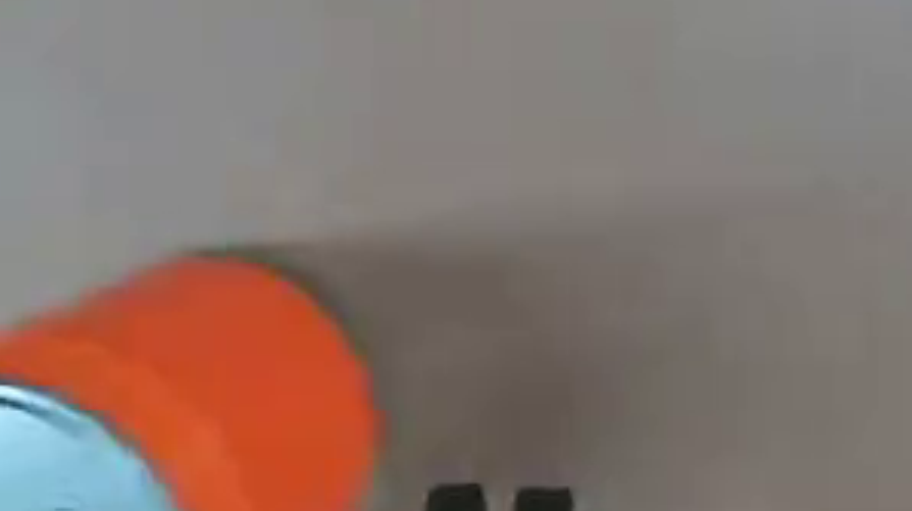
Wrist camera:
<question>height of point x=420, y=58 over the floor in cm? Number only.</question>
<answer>0.0</answer>
